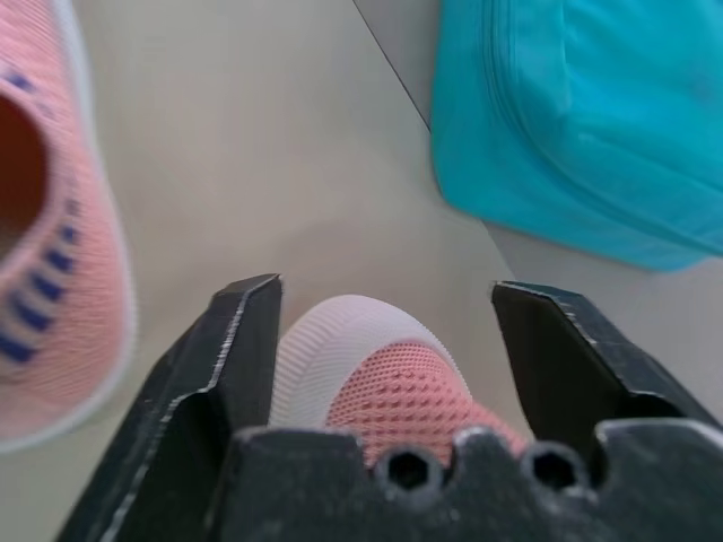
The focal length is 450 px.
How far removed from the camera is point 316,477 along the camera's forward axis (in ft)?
0.175

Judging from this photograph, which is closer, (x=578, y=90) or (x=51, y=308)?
(x=51, y=308)

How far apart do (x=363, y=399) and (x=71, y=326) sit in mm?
76

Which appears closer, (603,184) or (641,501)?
(641,501)

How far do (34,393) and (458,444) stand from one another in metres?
0.096

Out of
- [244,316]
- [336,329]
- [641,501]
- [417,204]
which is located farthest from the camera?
[417,204]

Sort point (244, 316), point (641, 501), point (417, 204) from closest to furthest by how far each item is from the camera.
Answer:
point (641, 501) < point (244, 316) < point (417, 204)

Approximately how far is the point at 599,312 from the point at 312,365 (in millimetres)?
86

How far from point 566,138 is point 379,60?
9.2cm

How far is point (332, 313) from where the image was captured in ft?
0.512

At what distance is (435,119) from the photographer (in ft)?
0.685

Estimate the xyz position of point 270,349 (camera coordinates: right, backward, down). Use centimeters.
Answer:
(-1.8, -9.5, 1.7)

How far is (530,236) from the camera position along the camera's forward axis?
0.227 meters

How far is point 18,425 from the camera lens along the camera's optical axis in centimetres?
10.2

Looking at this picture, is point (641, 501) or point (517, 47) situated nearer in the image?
point (641, 501)

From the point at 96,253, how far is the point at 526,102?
0.151 metres

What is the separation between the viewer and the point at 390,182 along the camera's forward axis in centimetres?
20.0

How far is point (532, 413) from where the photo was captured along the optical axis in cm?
8.7

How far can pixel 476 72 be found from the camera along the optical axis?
17.9 centimetres

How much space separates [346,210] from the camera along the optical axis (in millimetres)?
185

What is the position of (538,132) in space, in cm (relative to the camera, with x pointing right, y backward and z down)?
(6.9, -16.8, -5.3)

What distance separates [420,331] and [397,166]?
3.18 inches

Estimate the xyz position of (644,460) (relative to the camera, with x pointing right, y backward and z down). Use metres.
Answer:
(0.036, -0.056, 0.024)
